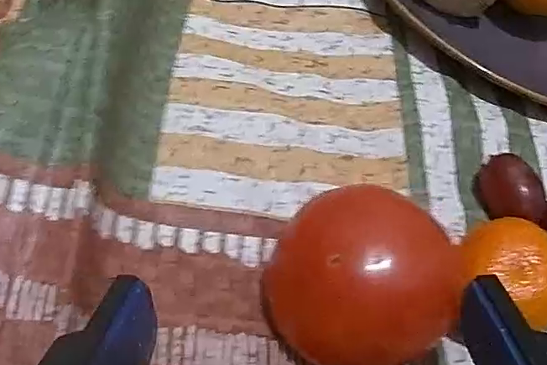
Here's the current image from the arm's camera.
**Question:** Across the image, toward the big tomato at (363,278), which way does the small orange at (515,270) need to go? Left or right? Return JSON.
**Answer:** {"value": "left"}

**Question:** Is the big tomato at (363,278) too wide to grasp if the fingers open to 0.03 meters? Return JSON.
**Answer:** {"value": true}

